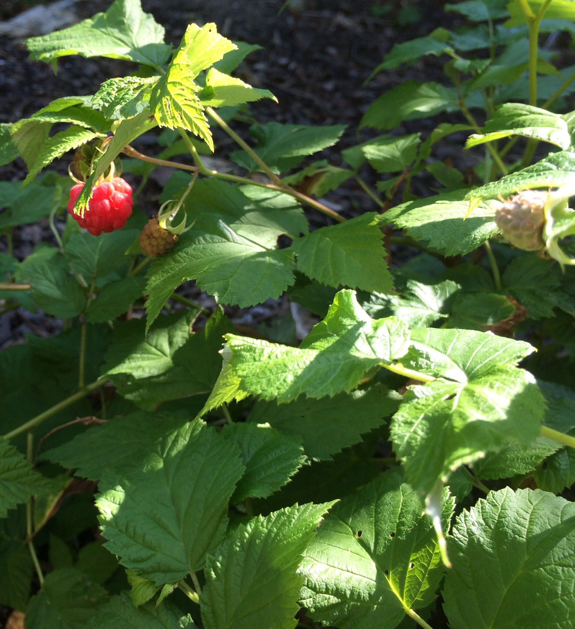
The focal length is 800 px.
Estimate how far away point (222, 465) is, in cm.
24.4
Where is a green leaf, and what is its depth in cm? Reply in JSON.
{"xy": [319, 354], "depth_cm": 21.0}
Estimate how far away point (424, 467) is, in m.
0.184
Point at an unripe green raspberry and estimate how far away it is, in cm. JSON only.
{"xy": [523, 219], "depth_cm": 18.6}
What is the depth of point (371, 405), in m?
0.266
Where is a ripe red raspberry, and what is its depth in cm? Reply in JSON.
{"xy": [104, 206], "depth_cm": 26.9}
